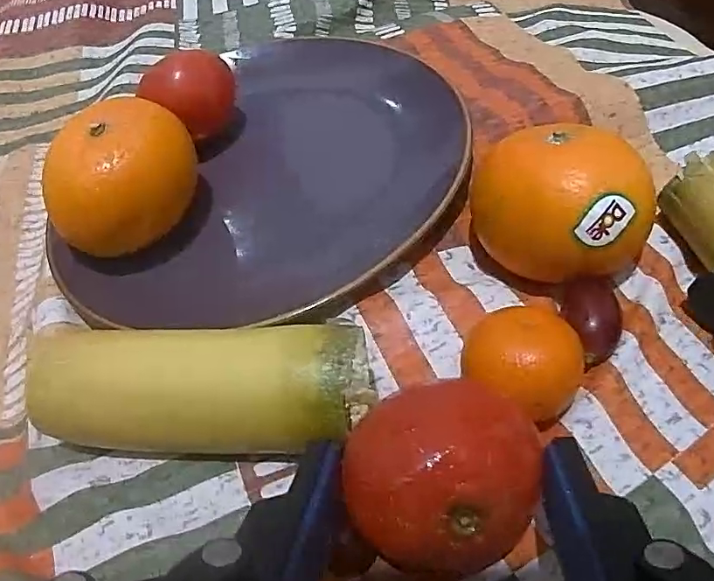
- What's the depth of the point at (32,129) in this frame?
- Approximately 0.291 metres.
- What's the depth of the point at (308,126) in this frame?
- Approximately 0.250 metres.
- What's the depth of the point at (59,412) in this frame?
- Approximately 0.145 metres.
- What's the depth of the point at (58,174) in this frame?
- Approximately 0.182 metres.
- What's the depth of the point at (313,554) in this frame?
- Approximately 0.088 metres.
